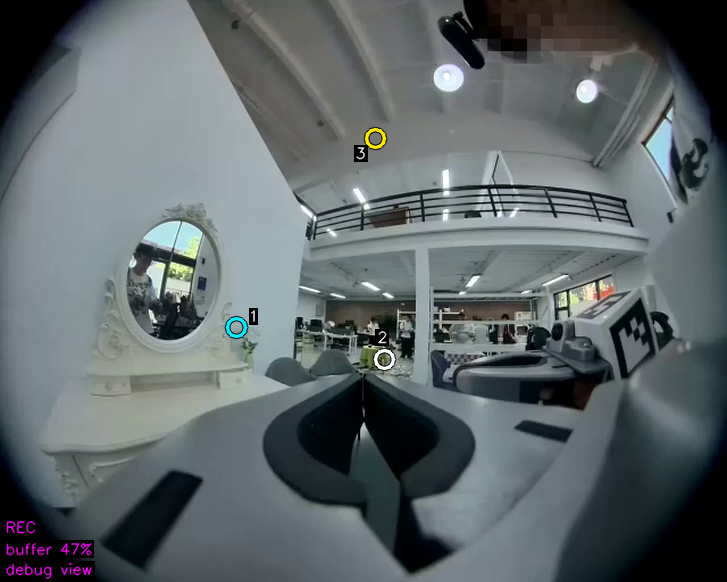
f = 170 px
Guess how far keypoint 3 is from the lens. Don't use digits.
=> Three hundred twenty-eight centimetres
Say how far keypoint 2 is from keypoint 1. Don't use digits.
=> Three hundred seventy-nine centimetres
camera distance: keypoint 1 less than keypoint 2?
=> Yes
